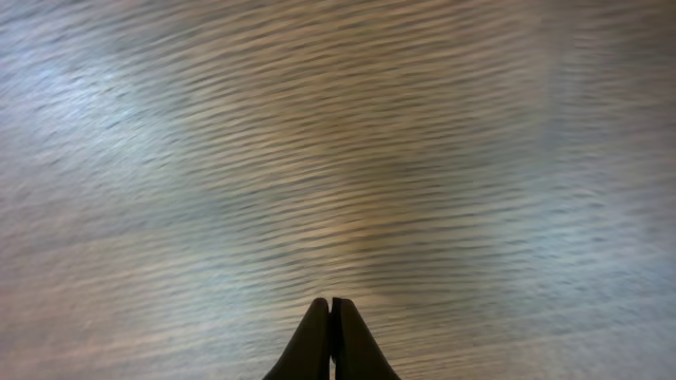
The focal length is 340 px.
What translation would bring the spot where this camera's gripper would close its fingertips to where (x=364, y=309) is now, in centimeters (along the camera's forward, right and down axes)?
(2.6, 1.1, 0.8)

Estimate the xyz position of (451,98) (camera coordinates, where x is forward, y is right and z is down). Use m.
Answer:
(0.093, 0.032, -0.025)

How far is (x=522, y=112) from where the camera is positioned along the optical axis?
9.4cm

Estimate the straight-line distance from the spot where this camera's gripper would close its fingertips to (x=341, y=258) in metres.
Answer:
0.022

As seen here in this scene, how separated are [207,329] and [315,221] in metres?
0.061

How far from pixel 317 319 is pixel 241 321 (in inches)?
2.24

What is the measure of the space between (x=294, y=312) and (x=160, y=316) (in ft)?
0.159

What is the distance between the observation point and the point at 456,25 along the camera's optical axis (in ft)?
0.282

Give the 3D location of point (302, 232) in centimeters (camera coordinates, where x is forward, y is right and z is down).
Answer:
(10.9, -1.0, 1.4)

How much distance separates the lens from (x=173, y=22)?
3.39 inches

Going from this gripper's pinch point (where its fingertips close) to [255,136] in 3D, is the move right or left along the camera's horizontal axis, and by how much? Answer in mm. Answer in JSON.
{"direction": "left", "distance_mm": 22}

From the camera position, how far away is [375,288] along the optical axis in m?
0.117

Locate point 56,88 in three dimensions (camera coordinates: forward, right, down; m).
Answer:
(0.092, -0.076, -0.027)

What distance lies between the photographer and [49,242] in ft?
0.364

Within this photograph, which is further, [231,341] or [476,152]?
[231,341]

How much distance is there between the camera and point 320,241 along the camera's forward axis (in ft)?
0.361

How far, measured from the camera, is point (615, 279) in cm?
11.5

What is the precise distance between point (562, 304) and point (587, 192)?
1.69 inches

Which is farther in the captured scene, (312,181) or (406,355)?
(406,355)

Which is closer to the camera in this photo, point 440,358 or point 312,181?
point 312,181

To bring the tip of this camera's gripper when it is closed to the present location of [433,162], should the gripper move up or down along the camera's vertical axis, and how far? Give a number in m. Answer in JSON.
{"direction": "up", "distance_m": 0.043}

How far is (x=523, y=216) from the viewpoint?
10.6 cm

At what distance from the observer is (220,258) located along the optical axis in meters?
0.113

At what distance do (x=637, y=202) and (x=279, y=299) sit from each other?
11.8cm

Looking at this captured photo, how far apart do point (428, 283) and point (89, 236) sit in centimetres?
11.3
